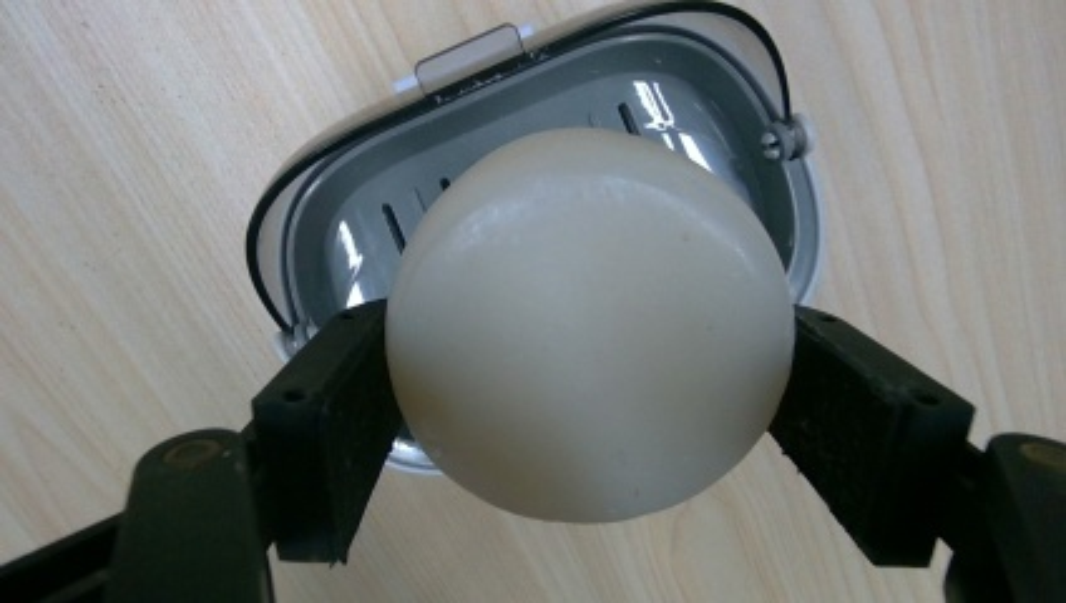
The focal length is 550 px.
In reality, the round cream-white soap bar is 61 mm wide.
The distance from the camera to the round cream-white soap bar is 77 mm.
